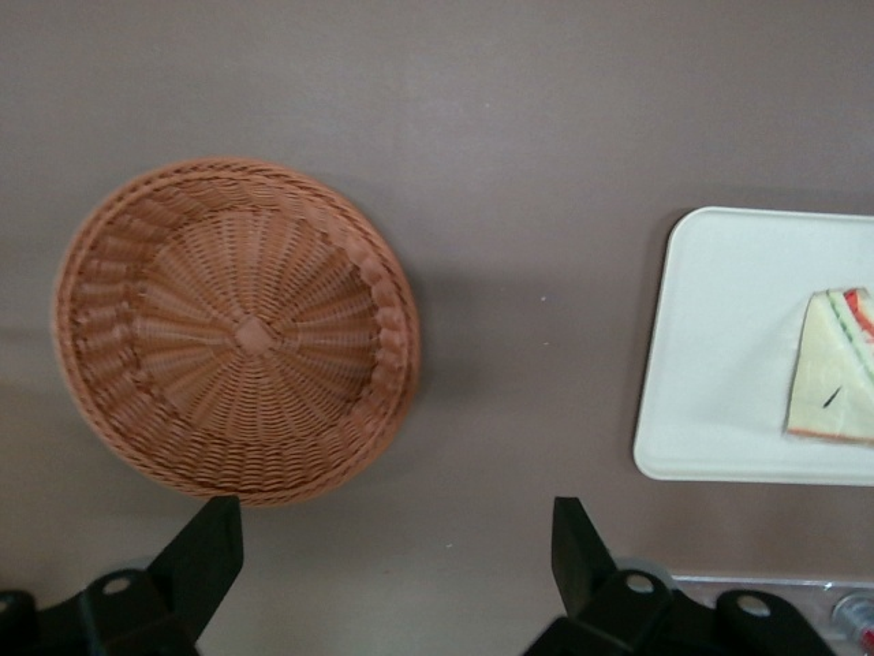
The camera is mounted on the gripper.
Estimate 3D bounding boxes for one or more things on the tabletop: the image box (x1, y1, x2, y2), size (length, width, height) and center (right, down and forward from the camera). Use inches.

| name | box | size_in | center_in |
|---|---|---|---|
| brown wicker basket | [53, 159, 419, 506] | [11.2, 11.0, 2.2] | [-6.3, 0.2, 17.9] |

